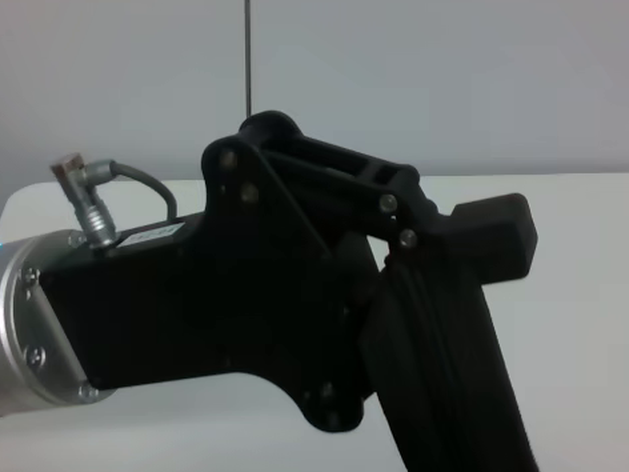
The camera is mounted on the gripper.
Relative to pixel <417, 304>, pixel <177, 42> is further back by 0.414 m.
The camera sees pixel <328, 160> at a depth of 0.229 m.
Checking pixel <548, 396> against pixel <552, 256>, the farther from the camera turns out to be pixel <552, 256>.
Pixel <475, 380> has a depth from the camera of 0.204 m.
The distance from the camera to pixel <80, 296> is 0.248 m.
